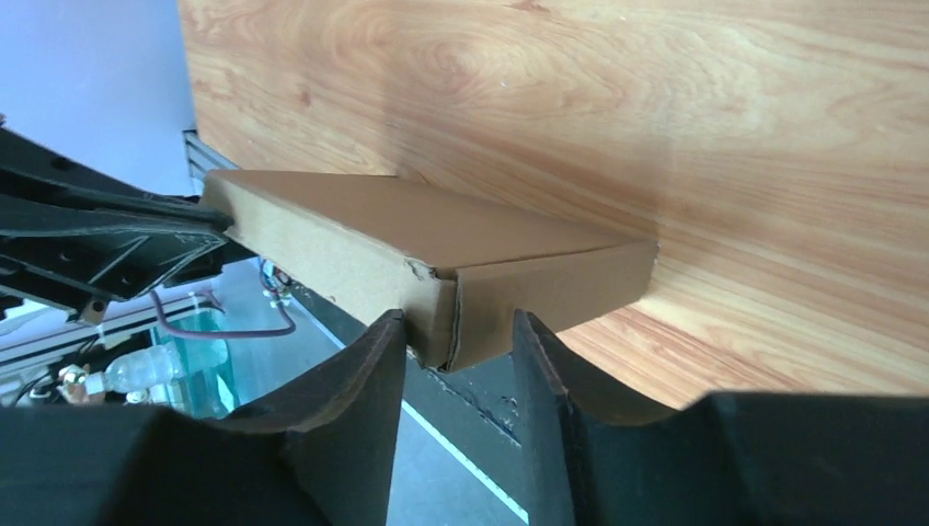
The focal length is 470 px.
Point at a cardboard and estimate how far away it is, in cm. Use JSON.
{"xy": [391, 243], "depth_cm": 15.3}
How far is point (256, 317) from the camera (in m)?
0.704
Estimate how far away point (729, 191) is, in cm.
19.0
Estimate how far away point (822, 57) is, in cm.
15.8
